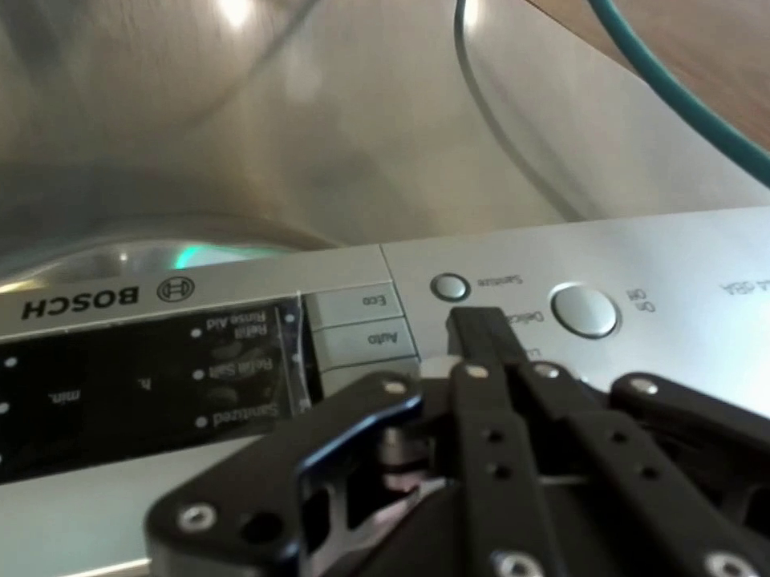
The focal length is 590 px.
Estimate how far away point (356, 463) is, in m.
0.116
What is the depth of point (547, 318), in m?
0.184
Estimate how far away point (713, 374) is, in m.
0.174
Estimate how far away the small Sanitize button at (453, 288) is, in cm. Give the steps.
Real size ≈ 1.3 cm
Edge pixels: (430, 288), (470, 288)
Size in pixels = 470 - 430 = 40 px
Distance = focal length · real size / size in pixels = 590 · 1.3 / 40 = 19.2 cm
